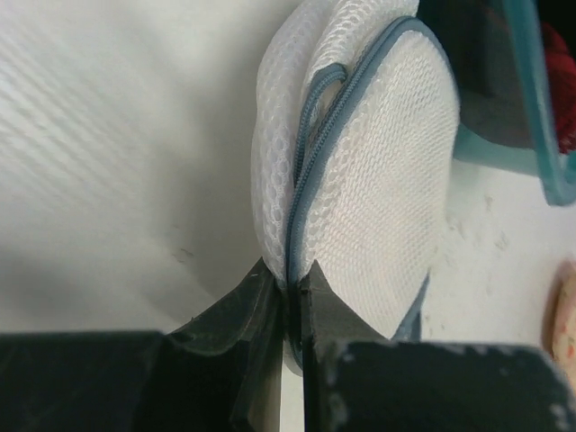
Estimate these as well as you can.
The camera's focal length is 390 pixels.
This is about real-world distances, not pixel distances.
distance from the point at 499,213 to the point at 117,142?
365mm.

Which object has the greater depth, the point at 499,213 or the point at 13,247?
The point at 499,213.

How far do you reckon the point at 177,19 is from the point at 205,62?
18mm.

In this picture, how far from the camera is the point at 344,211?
144mm.

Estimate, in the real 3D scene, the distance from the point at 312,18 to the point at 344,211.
69mm.

